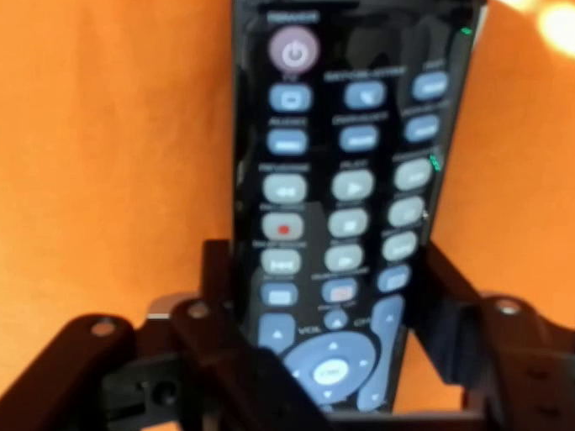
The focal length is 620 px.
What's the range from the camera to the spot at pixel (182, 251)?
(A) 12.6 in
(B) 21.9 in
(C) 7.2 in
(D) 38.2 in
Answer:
(C)
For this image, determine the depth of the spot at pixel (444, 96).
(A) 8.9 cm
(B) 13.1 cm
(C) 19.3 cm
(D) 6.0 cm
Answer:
(B)
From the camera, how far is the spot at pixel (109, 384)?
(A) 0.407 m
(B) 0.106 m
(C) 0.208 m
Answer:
(B)
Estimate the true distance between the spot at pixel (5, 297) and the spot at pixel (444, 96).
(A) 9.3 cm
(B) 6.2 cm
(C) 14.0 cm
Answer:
(C)
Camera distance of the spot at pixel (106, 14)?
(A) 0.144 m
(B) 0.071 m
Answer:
(A)
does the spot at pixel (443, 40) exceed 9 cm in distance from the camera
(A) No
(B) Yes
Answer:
(B)
